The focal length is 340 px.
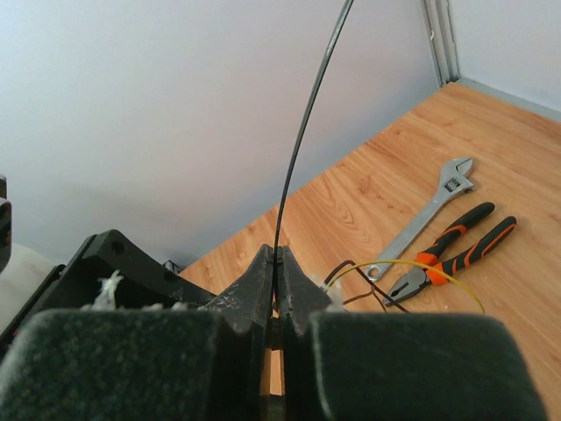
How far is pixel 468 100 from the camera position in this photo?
620 millimetres

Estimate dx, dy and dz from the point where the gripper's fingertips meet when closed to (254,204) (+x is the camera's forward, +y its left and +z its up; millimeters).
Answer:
(595, 45, 27)

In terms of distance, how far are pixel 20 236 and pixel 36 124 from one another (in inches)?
9.01

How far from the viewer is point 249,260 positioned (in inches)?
25.60

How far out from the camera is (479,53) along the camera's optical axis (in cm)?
61.3

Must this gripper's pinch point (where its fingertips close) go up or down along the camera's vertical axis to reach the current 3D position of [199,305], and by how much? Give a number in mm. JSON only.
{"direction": "down", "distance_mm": 34}

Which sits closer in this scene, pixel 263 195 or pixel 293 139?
pixel 293 139

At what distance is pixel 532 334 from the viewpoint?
1.191 feet

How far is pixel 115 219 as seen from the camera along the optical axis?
664mm

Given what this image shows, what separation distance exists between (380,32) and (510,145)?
299mm

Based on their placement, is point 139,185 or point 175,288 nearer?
point 175,288

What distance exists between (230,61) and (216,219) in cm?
32.3

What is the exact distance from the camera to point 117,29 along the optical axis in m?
0.49

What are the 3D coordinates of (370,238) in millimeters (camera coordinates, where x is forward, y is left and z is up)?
(543, -147, -48)

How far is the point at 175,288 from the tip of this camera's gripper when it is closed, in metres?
0.07

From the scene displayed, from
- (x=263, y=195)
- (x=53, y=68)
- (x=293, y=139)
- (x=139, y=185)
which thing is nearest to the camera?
(x=53, y=68)

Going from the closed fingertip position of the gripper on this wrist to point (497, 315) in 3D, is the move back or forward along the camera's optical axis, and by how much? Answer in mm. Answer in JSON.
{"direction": "forward", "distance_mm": 241}

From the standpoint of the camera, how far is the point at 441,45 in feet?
2.16

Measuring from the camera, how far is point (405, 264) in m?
0.48

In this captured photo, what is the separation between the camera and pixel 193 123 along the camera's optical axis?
0.60 m

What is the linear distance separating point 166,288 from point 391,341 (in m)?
0.17

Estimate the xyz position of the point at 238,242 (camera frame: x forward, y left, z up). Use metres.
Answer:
(0.696, 0.080, -0.070)

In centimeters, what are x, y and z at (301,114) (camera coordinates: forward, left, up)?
(66.0, -4.5, 18.1)

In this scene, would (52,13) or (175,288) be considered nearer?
(175,288)

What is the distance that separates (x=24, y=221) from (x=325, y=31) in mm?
632

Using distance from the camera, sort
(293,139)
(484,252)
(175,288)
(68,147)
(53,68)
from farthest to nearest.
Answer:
(293,139) → (68,147) → (53,68) → (484,252) → (175,288)

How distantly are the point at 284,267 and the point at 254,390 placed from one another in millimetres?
56
